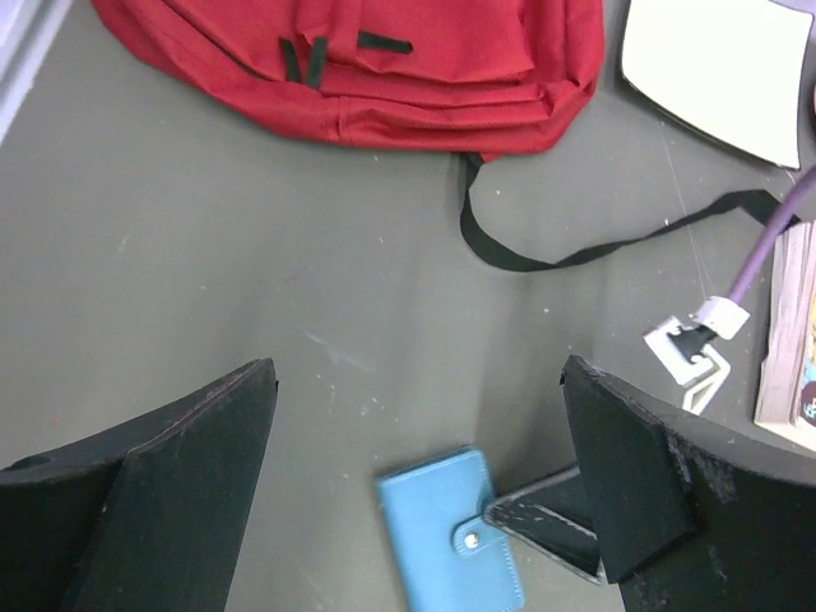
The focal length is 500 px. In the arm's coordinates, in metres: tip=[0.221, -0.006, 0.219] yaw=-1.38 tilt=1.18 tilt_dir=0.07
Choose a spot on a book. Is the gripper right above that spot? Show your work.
Book: at (786, 402)
Spot straight below the gripper: (338, 419)
Error right in the image ≈ 0.366 m
Error up in the image ≈ 0.017 m
Image right, in the arm's axes = (cos(yaw), sin(yaw)) = (cos(-1.38), sin(-1.38)) = (0.190, -0.982)
Image up, in the arm's axes = (-sin(yaw), cos(yaw)) = (0.982, 0.190)
Move = error right × image right + error up × image up = 0.366 × (0.190, -0.982) + 0.017 × (0.982, 0.190) = (0.086, -0.356) m
New position = tip + move = (0.221, -0.006) + (0.086, -0.356) = (0.307, -0.362) m
Distance to move = √(0.086² + (-0.356)²) = 0.366 m
Lined up (within 0.02 m)? 0.366 ≥ 0.02, so no
